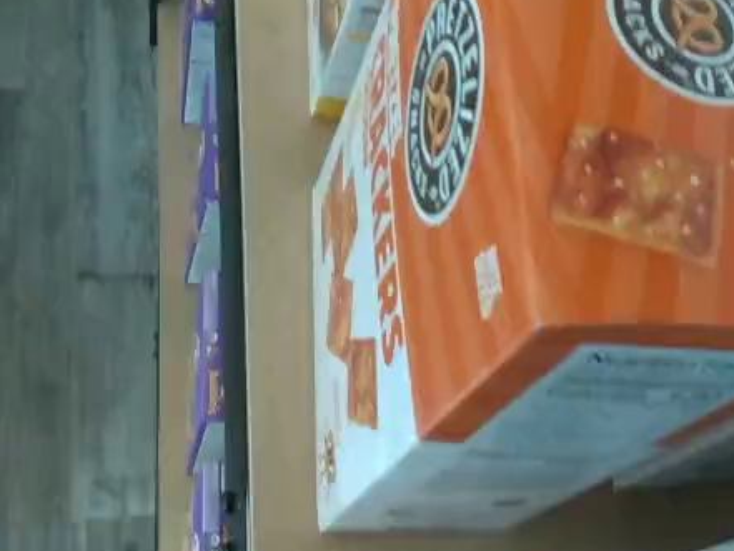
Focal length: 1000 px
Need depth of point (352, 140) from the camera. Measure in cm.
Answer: 33.2 cm.
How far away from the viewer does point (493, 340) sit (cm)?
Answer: 19.5 cm.
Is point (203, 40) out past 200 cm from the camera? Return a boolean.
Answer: false
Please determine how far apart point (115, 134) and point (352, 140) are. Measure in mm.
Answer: 943 mm or so.
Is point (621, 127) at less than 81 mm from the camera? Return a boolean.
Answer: false
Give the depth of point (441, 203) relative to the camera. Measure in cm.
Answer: Looks like 22.9 cm.
